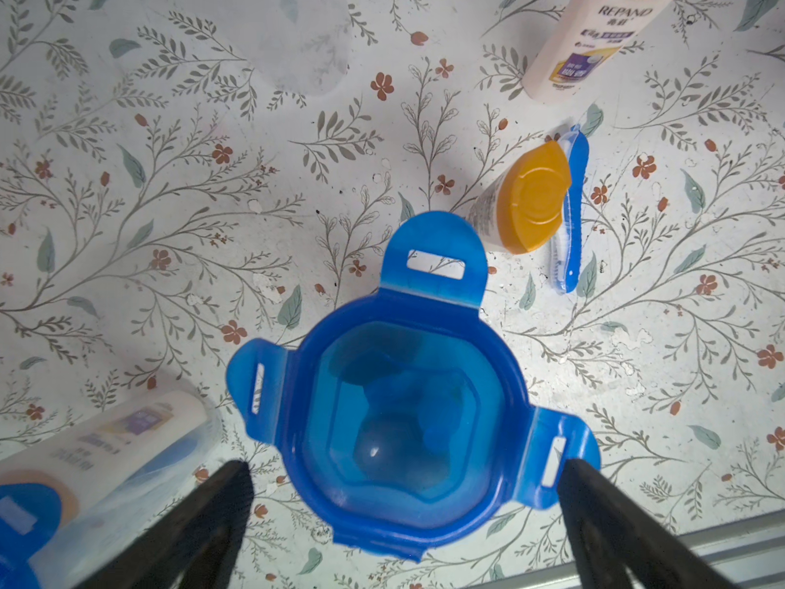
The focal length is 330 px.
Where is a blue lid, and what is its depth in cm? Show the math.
Location: (366, 414)
Endpoints: (345, 305), (474, 528)
Apparent size = √((474 - 345)² + (528 - 305)²) = 258 px
Real size ≈ 8.0 cm
Distance = focal length × real size / apparent size = 330 × 8.0 / 258 = 10.2 cm
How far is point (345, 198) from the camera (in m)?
0.24
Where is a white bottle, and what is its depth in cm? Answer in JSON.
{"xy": [599, 25], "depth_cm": 15.9}
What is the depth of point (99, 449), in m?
0.18
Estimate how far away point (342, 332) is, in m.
0.10
